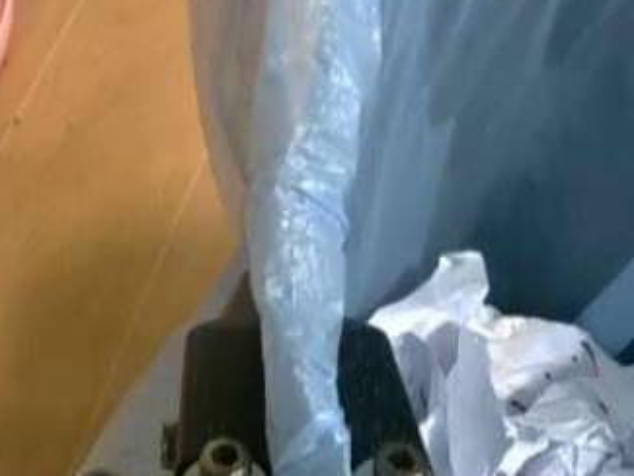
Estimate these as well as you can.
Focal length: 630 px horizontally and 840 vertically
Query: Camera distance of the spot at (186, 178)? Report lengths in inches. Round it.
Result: It's 18 in away.
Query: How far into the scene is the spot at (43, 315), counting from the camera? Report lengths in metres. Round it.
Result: I'd estimate 0.41 m.
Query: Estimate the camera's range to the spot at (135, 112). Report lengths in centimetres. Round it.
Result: It's about 48 cm away.
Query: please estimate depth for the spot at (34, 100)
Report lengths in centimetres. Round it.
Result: Looks like 47 cm.
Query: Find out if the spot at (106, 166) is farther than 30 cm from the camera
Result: yes
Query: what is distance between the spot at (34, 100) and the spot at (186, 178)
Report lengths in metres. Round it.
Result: Looks like 0.13 m.
